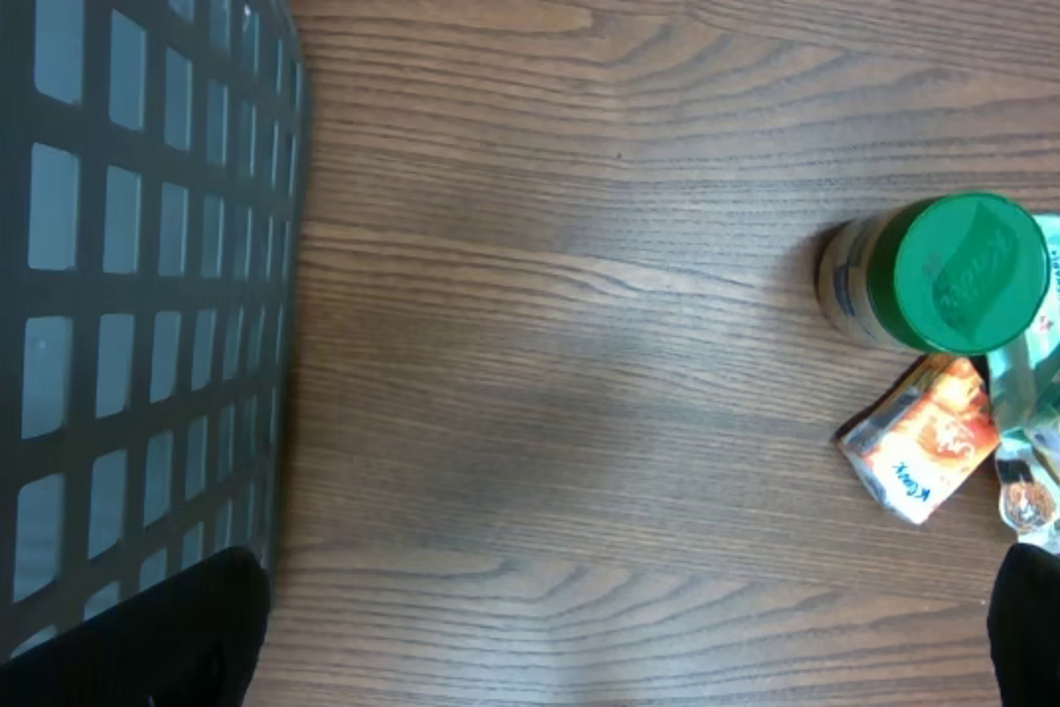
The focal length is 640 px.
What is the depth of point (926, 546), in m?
0.352
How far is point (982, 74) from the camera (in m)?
0.330
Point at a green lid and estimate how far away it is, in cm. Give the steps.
Location: (958, 263)
Edges: (869, 274), (1049, 274)
Size in pixels = 1049 - 869 = 180 px
Actual size ≈ 6.9 cm
Distance from the camera = focal length * actual size / size in pixels = 640 * 6.9 / 180 = 24.5 cm
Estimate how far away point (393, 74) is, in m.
0.316
